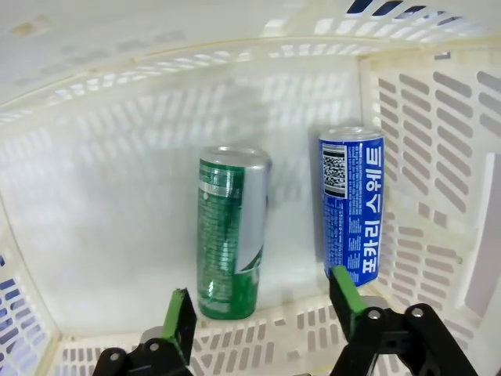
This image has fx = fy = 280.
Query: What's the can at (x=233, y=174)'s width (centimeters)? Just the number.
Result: 5.2
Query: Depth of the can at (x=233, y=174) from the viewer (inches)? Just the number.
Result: 7.6
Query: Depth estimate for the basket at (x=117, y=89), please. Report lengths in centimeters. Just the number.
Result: 19.0
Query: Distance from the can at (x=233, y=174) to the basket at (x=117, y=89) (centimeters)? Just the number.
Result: 11.0
